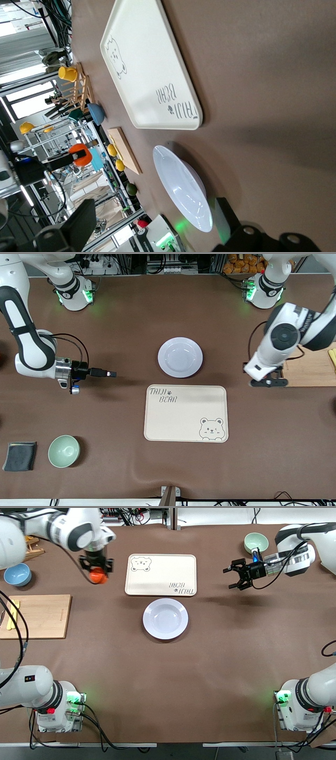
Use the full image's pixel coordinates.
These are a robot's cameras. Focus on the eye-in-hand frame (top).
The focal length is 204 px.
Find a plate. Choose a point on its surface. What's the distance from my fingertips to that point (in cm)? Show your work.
Where the fingertips would meet: at (156, 201), depth ≈ 16.4 cm
Plate: at (184, 194), depth ≈ 51.7 cm
Ahead = object depth − fingertip depth = 51.7 − 16.4 = 35.3 cm
Right of the fingertips ≈ 5.0 cm
Down from the fingertips ≈ 11.3 cm
Straight-line distance = √(ahead² + right² + down²) = √(35.3² + 5.0² + 11.3²) = 37.4 cm
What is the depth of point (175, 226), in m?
0.834
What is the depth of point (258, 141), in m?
0.245
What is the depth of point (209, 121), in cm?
31.3
